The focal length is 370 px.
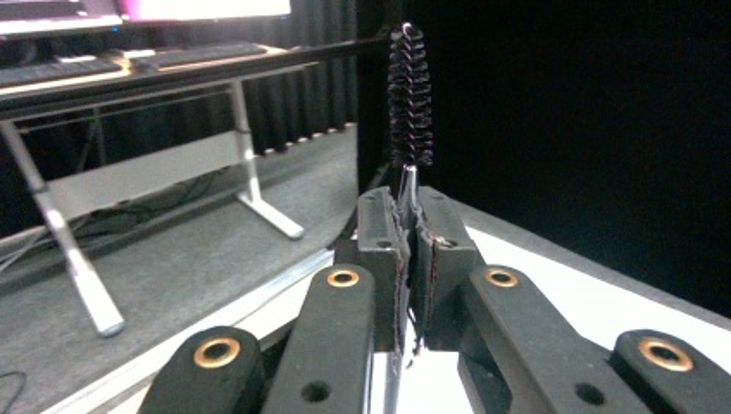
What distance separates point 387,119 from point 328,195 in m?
0.62

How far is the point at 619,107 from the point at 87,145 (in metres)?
1.84

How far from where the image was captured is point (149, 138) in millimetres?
1705

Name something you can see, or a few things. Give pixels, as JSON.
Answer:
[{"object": "black bottle brush", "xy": [409, 95]}]

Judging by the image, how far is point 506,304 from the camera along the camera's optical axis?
65 millimetres

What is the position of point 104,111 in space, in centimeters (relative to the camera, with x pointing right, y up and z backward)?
(-107.2, 39.4, -152.9)

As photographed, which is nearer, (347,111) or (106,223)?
(106,223)

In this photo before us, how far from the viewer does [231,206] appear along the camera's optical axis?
1853 mm

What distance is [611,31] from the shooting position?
78.7 centimetres

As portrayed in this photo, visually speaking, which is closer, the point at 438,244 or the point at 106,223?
the point at 438,244

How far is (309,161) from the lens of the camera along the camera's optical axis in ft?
7.57

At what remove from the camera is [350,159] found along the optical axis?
2322 millimetres

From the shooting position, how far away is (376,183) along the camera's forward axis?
5.158 feet

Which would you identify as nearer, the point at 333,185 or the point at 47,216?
the point at 47,216

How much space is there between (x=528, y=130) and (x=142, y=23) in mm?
1248

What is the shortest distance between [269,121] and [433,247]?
2318mm

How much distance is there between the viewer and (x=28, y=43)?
108.4 cm

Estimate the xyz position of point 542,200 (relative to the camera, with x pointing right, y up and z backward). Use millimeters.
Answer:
(503, 16, -1049)
